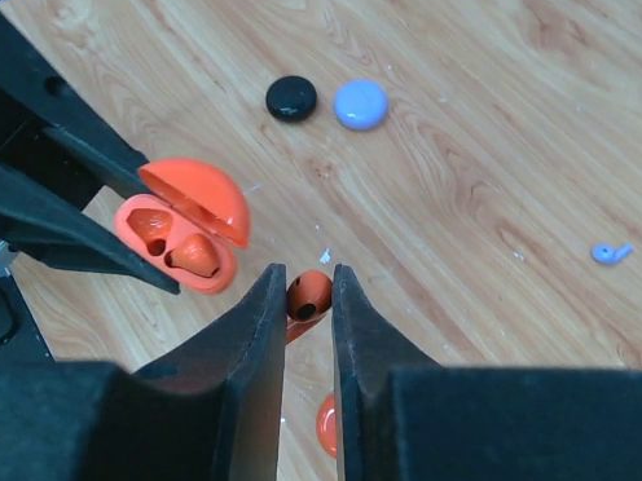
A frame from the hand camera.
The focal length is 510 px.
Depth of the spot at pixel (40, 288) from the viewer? ~438 mm
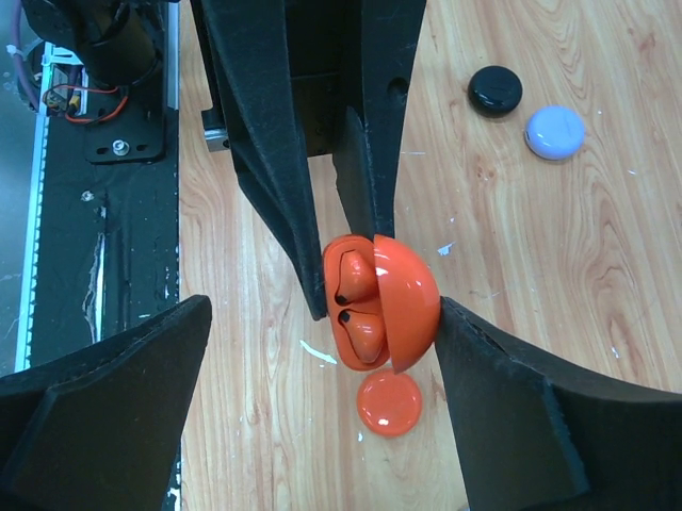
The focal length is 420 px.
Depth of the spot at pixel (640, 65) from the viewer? ~403 mm
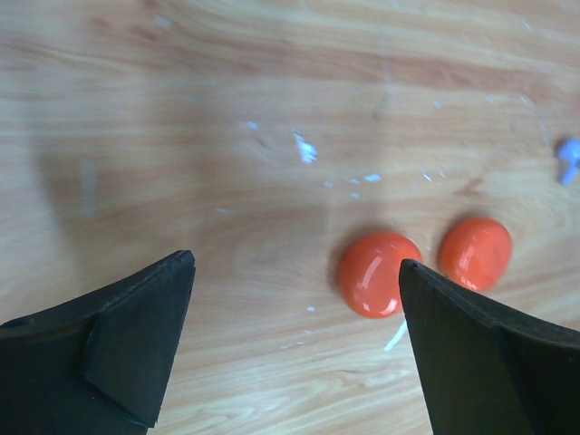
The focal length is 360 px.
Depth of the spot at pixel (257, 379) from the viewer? ~195 mm
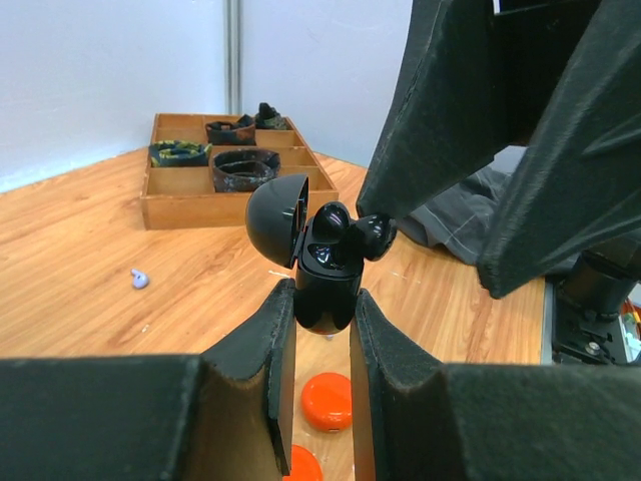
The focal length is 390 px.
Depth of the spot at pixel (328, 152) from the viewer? ~898 mm
